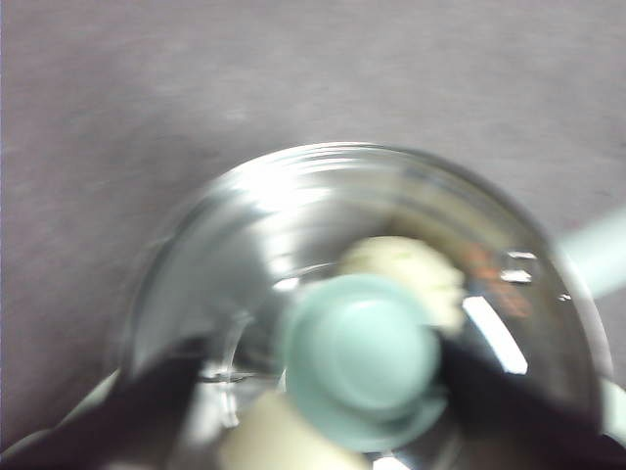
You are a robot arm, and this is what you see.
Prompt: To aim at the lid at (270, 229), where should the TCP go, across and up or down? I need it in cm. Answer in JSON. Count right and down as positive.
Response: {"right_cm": -1.9, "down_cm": -1.6}

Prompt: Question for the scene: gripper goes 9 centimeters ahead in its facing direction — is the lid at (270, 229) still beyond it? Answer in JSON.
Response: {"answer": false}

